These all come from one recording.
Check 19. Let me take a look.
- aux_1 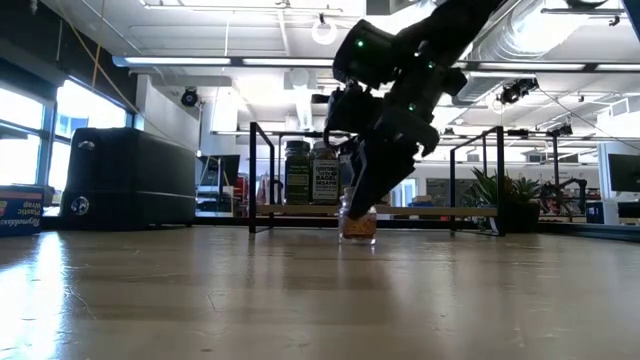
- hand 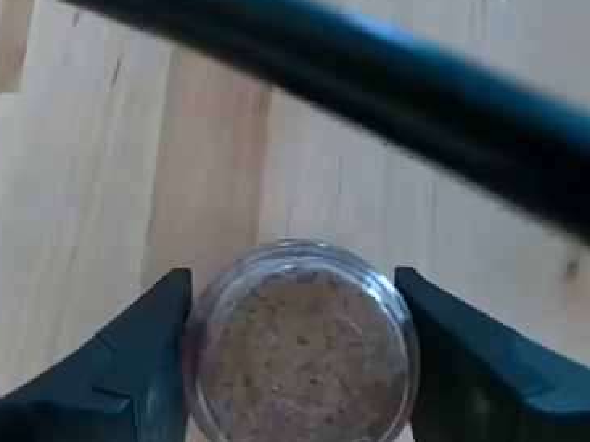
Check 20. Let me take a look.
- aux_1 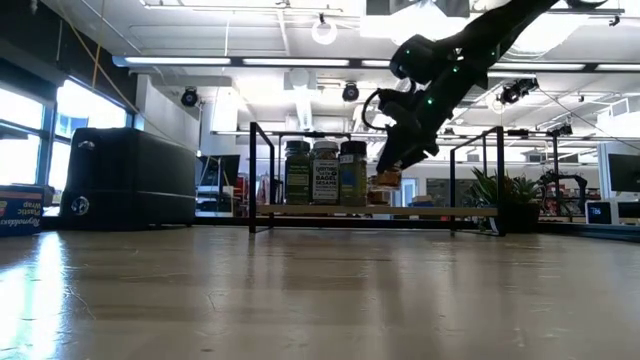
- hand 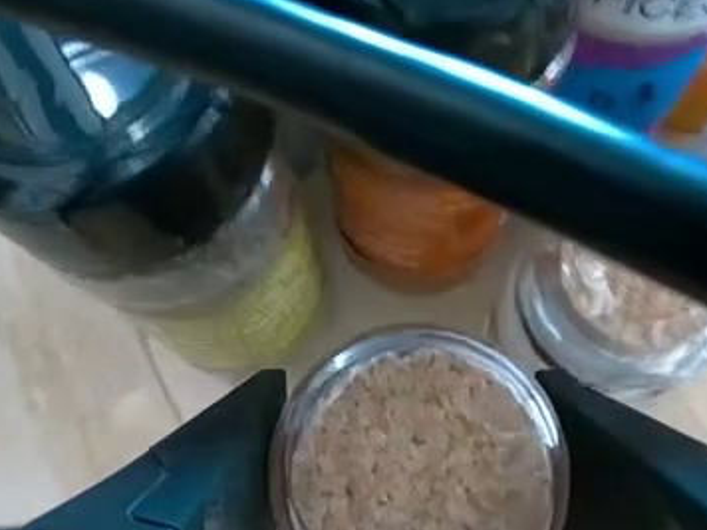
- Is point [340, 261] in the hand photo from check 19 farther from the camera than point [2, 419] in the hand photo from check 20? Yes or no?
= No.
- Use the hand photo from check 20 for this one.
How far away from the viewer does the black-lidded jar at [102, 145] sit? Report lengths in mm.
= 74
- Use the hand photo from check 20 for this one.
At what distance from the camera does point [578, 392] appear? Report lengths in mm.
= 94
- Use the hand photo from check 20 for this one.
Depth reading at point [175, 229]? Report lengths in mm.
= 83
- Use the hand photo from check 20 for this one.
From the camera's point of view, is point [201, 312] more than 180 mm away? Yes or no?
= No.
